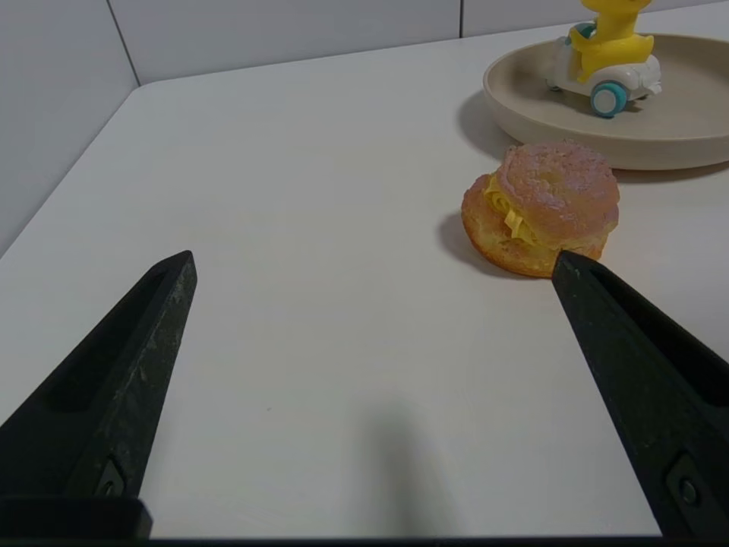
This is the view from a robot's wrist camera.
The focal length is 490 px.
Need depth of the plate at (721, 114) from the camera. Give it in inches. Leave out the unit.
15.4
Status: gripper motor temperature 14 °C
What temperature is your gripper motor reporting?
My gripper motor is reporting 14 °C.
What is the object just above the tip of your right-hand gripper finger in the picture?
It looks like a bun or cream puff with a pinkish-brown top and a yellow filling.
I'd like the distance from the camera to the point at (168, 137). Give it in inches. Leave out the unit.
18.6
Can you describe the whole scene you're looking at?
I'm looking across a white surface with pale panels behind it, and my two dark gripper fingers are open at the left and right edges. Towards the right there is a filled bun, and behind it a beige round dish holds a yellow toy figure on a white vehicle with teal wheels. The left side of the surface is mostly empty.
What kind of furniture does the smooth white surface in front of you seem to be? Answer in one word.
Table
